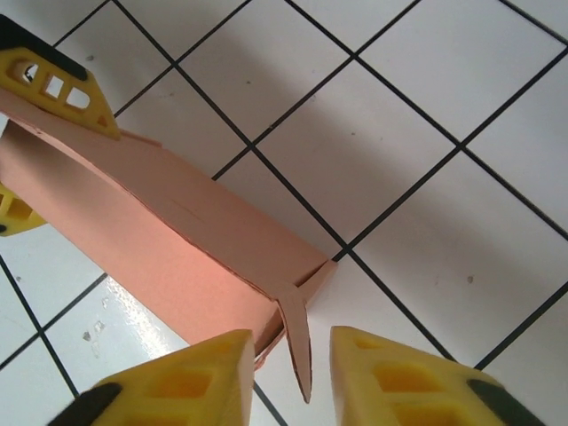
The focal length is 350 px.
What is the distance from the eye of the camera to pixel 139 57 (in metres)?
0.286

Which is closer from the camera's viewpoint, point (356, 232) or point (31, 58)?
point (31, 58)

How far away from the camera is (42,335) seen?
0.246 m

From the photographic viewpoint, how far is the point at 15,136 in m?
0.151

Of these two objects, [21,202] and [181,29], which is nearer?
[21,202]

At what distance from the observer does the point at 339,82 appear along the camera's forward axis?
0.827ft

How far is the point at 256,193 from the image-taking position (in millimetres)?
243

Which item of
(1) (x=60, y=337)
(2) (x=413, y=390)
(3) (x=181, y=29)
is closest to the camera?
(2) (x=413, y=390)

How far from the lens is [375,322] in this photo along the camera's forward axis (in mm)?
213

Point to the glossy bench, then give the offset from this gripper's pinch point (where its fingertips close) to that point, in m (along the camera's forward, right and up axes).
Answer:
(426, 160), offset (0.137, 0.092, 0.072)

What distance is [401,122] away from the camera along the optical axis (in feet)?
0.781

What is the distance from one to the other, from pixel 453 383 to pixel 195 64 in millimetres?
280

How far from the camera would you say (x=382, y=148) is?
0.775 feet

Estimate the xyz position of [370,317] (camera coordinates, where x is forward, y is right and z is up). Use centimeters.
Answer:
(21.4, 5.3, -6.1)

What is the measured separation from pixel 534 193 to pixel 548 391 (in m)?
0.113

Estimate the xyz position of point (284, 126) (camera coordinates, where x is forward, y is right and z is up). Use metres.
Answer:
(0.252, 0.001, 0.065)

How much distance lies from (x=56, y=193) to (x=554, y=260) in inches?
10.34

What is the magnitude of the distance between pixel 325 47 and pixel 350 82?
3.5 centimetres
